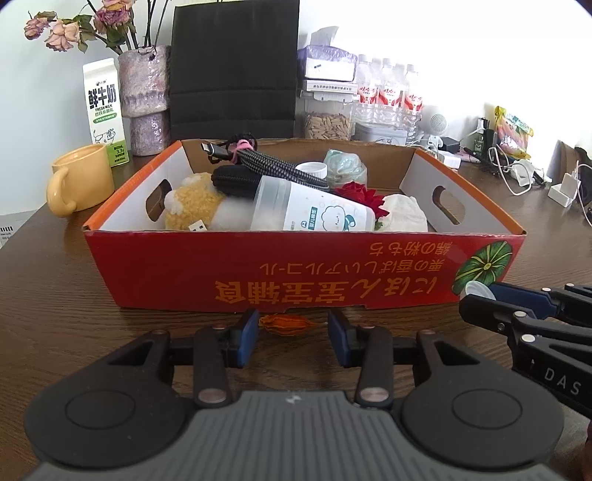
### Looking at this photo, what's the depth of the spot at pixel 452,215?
28.0 cm.

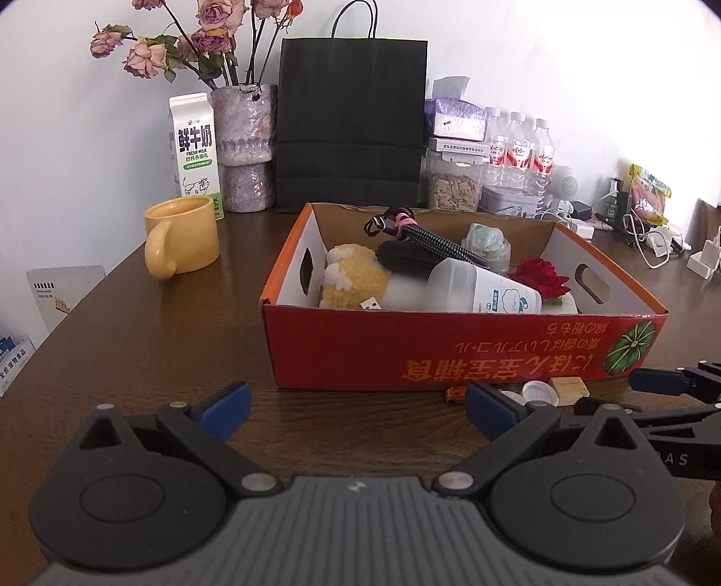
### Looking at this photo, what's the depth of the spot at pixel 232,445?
18.6 cm.

